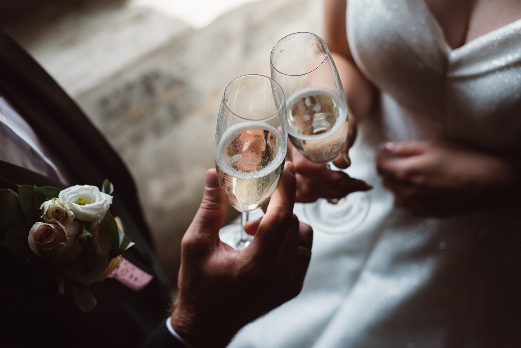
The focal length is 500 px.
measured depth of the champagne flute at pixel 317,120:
0.43 metres
